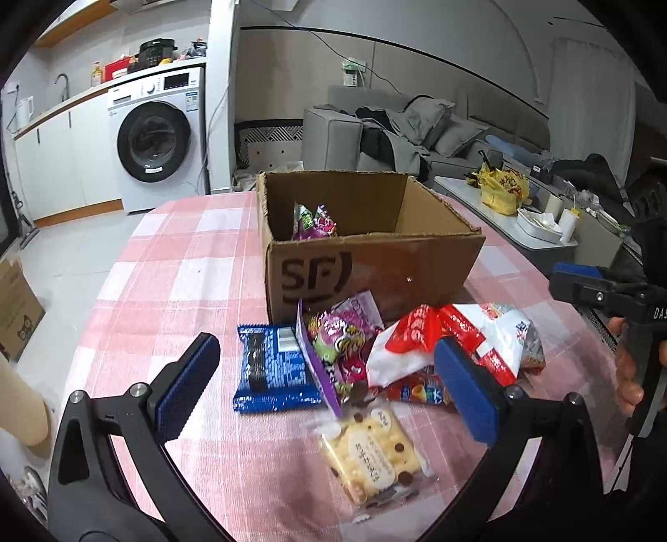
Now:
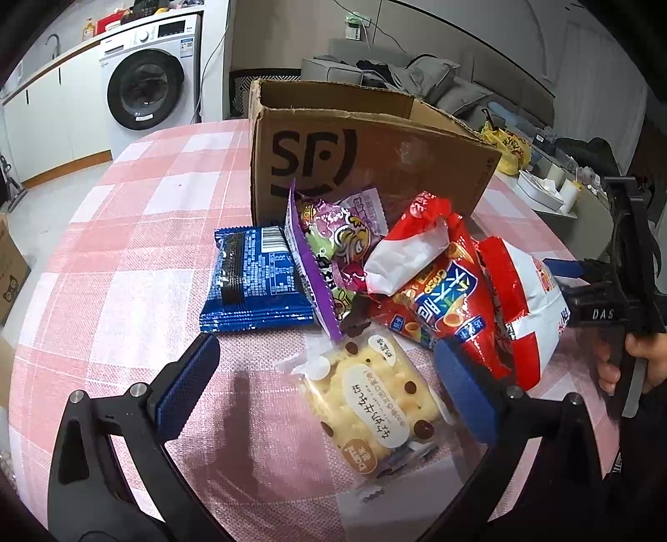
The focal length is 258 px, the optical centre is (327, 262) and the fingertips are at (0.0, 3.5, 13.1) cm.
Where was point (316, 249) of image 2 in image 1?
[321, 355]
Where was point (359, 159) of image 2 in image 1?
[354, 272]
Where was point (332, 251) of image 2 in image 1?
[334, 356]
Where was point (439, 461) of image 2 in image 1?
[418, 501]
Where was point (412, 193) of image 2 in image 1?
[403, 288]
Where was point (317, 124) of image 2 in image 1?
[317, 251]
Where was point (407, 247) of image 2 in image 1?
[402, 357]
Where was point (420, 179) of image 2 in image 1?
[410, 275]
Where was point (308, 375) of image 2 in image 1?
[325, 434]
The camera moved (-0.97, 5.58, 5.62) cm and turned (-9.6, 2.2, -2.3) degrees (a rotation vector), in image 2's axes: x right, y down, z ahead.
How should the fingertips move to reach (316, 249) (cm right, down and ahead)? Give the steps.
Same point in image 1: (321, 355)
Lens distortion: too large to triangulate
Depth by eye ≈ 19.6 cm
Right of the camera = (x − centre x) × depth / focal length = (316 − 327) × 19.6 / 258 = -0.8 cm
Down from the camera = (y − centre y) × depth / focal length = (249 − 262) × 19.6 / 258 = -1.0 cm
Offset = (right, down, depth) − fingertips = (-0.8, -1.0, 19.6) − (0.0, 3.5, 13.1) = (-0.8, -4.5, 6.5) cm
If I closed now, would that point be between the fingertips? no
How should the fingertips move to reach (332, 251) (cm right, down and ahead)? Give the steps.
Same point in image 1: (334, 356)
Lens distortion: too large to triangulate
Depth by eye ≈ 19.3 cm
Right of the camera = (x − centre x) × depth / focal length = (332 − 327) × 19.3 / 258 = 0.4 cm
Down from the camera = (y − centre y) × depth / focal length = (251 − 262) × 19.3 / 258 = -0.8 cm
Offset = (right, down, depth) − fingertips = (0.4, -0.8, 19.3) − (0.0, 3.5, 13.1) = (0.4, -4.3, 6.2) cm
If I closed now, would that point be between the fingertips? no
